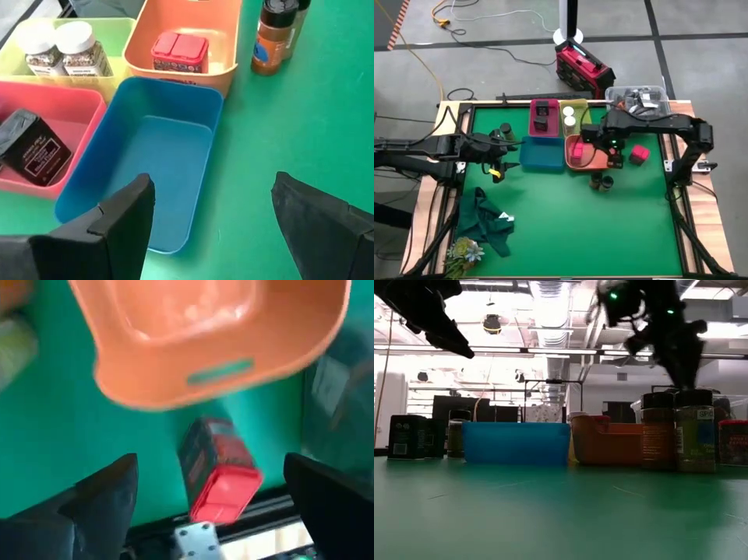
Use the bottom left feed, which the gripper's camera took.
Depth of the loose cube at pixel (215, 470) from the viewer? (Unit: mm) It's 193 mm away.
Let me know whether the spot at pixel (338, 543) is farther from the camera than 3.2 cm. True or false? true
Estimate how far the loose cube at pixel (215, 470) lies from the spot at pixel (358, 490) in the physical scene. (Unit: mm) The distance is about 128 mm.
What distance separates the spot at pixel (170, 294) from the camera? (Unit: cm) Approximately 19.8 cm.
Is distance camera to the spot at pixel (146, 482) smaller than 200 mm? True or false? false
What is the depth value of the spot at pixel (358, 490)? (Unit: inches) About 2.7 in from the camera.
